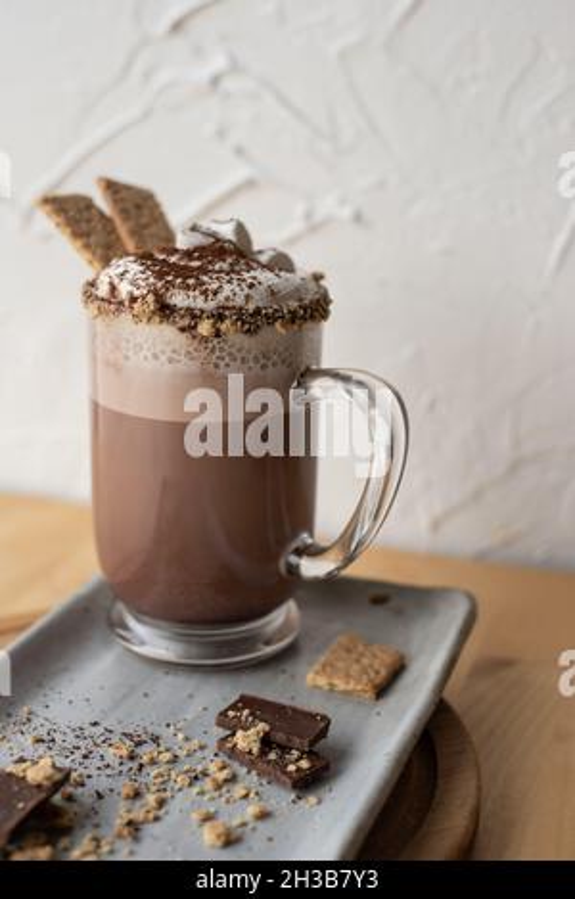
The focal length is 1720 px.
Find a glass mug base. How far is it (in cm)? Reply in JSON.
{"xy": [207, 637], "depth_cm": 61.8}
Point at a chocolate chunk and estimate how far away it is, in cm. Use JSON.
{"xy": [276, 721], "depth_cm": 55.9}
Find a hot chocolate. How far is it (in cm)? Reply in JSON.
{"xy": [188, 470], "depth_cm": 58.7}
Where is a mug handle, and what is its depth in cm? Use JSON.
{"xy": [378, 466], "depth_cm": 59.7}
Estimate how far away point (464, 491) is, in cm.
73.4
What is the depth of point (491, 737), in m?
0.599
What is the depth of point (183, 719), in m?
0.578
